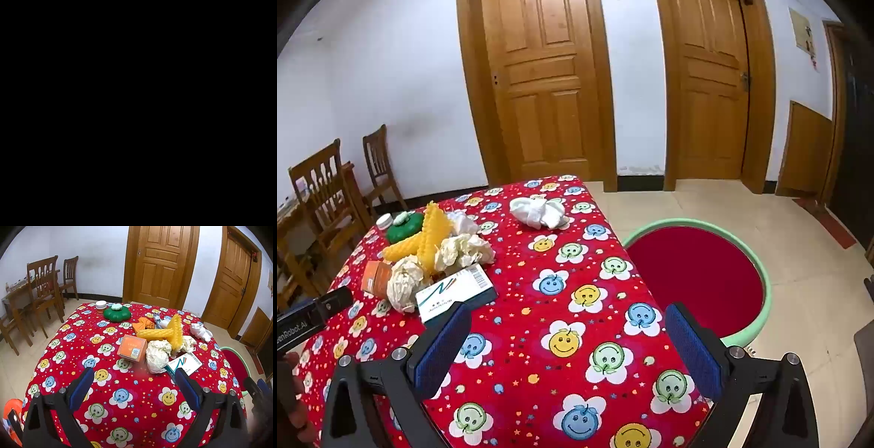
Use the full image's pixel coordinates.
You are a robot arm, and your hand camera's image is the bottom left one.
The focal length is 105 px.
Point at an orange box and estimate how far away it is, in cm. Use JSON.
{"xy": [132, 350], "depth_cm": 18.6}
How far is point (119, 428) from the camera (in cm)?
12.1
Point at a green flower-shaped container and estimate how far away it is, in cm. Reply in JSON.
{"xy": [117, 314], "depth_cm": 33.3}
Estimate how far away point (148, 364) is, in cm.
19.0
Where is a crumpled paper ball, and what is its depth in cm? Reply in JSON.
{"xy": [158, 356], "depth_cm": 18.5}
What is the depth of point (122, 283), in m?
1.491
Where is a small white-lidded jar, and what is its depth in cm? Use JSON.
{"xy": [101, 307], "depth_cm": 34.7}
